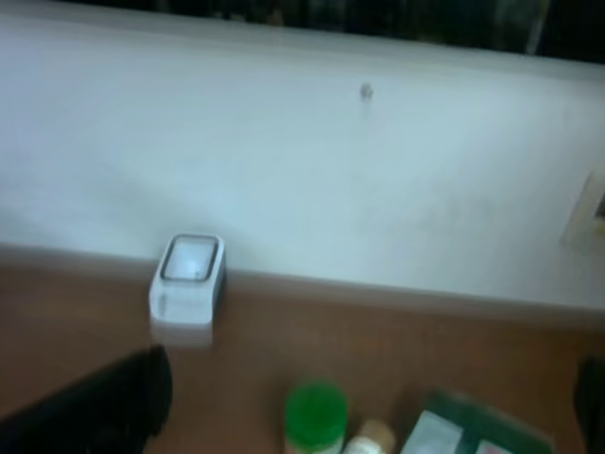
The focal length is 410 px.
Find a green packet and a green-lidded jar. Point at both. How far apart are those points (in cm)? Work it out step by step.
Green packet: pixel (461, 428), depth ≈ 44.9 cm
Green-lidded jar: pixel (316, 410), depth ≈ 42.7 cm
Gap in the image plane ≈ 16.0 cm
Depth gap = 44.9 − 42.7 = 2.2 cm
Straight-line distance = √(gap in the image plane² + depth gap²) = √(16.0² + 2.2²) = 16.2 cm
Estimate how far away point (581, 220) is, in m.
0.648
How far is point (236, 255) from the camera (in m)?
0.711
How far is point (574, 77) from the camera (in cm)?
54.2
